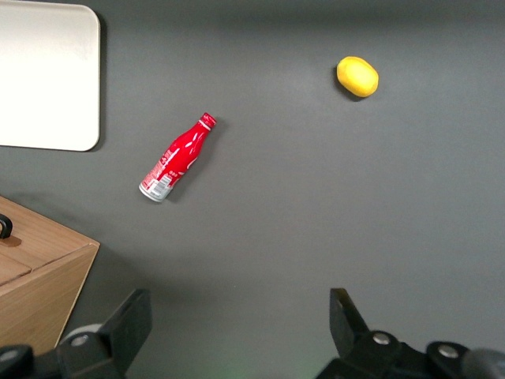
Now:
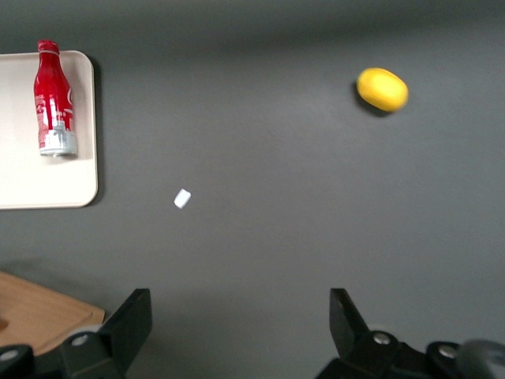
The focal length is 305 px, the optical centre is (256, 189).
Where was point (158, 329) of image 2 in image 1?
[144, 262]
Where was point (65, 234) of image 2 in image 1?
[68, 174]
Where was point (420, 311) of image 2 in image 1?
[363, 268]
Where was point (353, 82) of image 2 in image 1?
[334, 67]
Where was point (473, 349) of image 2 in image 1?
on the gripper
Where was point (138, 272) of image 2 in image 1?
[130, 213]
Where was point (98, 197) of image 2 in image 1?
[98, 145]
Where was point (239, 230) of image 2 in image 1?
[220, 186]
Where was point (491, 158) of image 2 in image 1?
[442, 148]
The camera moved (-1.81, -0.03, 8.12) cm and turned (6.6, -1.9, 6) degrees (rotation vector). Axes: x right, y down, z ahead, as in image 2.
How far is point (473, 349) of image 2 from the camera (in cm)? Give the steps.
Same point in image 1: it moves with the camera, so can't triangulate
Depth by eye ~ 9.0 cm
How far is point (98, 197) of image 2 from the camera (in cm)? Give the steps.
Same point in image 1: (98, 145)
Lens distortion: small
With the camera's turn undone = (98, 145) rotated by (-6.6, 1.9, -6) degrees = (110, 197)
Shift in x = 110 - 98 = 12 px
Pixels from centre = 110 - 256 = -146 px
Depth = (focal length * move right - pixels from centre * move ahead) / shift = (305 * (-1.81) - (-146) * 8.12) / 12 = (-552.05 - (-1185.52)) / 12 = 633.47 / 12 = 52.8 cm
